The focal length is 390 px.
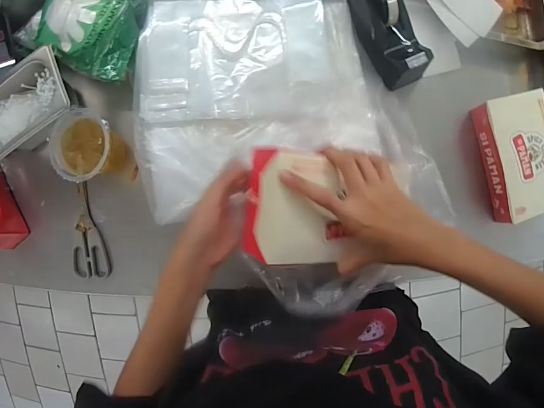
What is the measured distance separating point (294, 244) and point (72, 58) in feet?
1.348

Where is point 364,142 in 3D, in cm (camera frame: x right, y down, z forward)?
(12.1, -7.9, 50.1)

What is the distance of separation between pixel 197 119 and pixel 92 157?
15.0 centimetres

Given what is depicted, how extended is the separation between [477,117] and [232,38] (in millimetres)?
370

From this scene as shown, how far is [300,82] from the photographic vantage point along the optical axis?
49.9cm

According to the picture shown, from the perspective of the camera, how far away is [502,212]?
0.491 m

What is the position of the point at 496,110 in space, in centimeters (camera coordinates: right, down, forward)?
(30.5, -11.5, 46.0)

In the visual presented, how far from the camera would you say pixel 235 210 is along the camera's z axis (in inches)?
16.13

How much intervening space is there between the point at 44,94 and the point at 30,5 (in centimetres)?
21.3

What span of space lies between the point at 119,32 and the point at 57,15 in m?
0.126

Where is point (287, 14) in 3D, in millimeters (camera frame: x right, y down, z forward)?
(20, -257, 492)

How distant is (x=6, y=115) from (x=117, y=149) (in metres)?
0.186

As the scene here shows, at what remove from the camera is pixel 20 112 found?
459 millimetres

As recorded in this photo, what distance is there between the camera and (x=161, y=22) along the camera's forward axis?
1.640 ft

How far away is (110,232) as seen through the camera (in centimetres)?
54.9

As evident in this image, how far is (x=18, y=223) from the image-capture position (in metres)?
0.541

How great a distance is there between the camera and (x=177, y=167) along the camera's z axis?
51.3cm

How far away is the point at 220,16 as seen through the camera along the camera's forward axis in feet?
1.637
